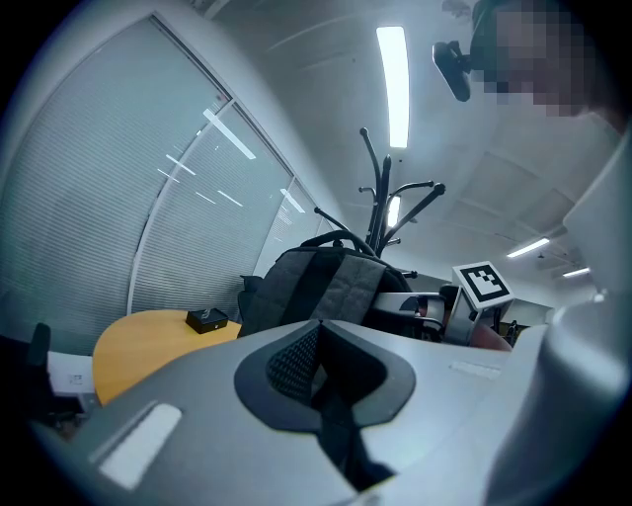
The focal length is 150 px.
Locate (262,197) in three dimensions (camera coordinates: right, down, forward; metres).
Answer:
(-0.574, -0.541, 1.437)

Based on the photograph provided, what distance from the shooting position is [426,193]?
2682mm

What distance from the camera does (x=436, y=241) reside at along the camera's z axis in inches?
127.36

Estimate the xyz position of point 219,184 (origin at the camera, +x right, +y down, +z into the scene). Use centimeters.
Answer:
(-78.7, -52.3, 101.1)

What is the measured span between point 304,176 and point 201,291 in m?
1.833

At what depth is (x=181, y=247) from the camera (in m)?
0.853

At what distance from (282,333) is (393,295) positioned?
0.481ft

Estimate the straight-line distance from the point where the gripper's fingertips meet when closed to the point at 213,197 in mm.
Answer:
1297

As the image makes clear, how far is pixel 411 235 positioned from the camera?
11.639 feet

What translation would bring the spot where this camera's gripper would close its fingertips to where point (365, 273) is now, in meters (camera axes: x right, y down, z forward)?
(0.059, -0.020, 0.091)

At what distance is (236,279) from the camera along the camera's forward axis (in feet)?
4.462

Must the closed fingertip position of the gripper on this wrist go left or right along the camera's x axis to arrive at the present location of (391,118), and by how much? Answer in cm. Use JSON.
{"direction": "right", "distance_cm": 69.1}

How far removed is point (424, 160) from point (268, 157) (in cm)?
257.0

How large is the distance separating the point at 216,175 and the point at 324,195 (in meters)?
1.904

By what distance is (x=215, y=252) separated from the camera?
44.18 inches

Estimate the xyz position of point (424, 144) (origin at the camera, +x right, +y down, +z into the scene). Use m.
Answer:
(1.706, -1.682, 1.786)

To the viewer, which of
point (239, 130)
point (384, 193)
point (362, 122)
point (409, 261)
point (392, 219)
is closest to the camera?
point (384, 193)

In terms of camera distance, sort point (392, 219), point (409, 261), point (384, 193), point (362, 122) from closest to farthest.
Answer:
point (384, 193), point (362, 122), point (392, 219), point (409, 261)

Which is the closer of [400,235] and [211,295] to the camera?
[211,295]

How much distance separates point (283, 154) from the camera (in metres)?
1.512

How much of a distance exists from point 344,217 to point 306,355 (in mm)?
3886

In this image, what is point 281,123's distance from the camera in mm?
1340

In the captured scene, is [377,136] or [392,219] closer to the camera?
[377,136]

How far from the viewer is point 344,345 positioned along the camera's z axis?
79 millimetres

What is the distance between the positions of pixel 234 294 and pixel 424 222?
4.324 metres

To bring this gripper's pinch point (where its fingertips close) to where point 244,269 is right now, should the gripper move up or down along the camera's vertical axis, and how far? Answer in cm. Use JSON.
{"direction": "down", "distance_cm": 15.3}

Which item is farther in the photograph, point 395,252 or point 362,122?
point 395,252
